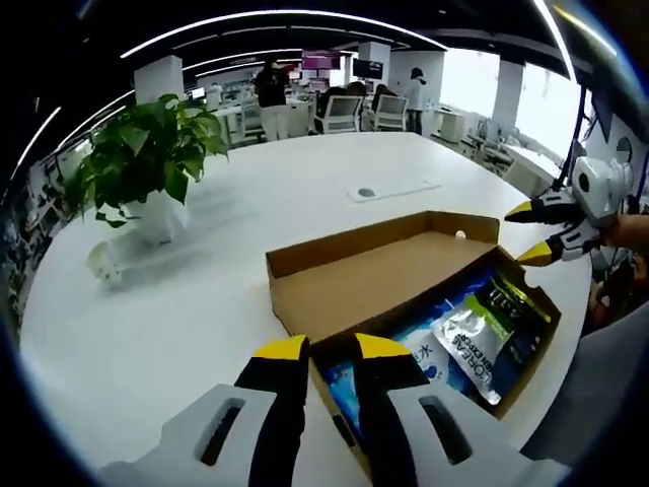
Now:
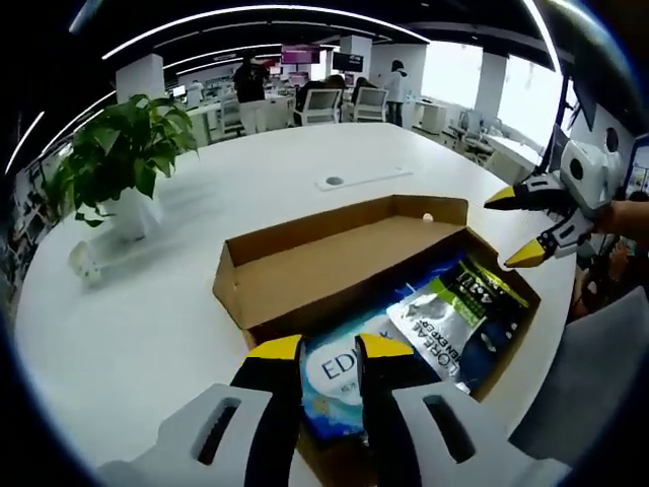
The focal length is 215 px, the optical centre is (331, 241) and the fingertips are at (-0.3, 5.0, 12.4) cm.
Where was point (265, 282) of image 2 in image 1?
[306, 295]
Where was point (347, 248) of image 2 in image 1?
[385, 262]
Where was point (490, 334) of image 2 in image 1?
[517, 346]
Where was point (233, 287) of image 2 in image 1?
[278, 299]
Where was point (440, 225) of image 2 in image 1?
[473, 243]
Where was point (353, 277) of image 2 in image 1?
[401, 294]
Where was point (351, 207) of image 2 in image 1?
[389, 222]
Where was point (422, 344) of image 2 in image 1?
[460, 356]
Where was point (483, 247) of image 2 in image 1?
[512, 264]
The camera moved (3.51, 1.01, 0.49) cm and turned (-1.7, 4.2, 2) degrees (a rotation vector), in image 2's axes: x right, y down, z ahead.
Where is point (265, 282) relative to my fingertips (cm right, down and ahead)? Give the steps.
Same point in image 1: (306, 295)
Lens distortion: too large to triangulate
Estimated depth ≈ 21.9 cm
Right of the camera ≈ -7.1 cm
Down from the camera ≈ 4.3 cm
Offset = (right, down, depth) - fingertips = (-7.1, 4.3, 21.9) - (-0.3, 5.0, 12.4) = (-6.8, -0.7, 9.5) cm
Would closing now pinch that exact spot? no
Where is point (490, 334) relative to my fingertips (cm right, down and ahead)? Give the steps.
Same point in image 1: (517, 346)
Lens distortion: too large to triangulate
Estimated depth ≈ 16.0 cm
Right of the camera ≈ 16.2 cm
Down from the camera ≈ 9.4 cm
Offset = (right, down, depth) - fingertips = (16.2, 9.4, 16.0) - (-0.3, 5.0, 12.4) = (16.5, 4.4, 3.6) cm
Would closing now pinch that exact spot? no
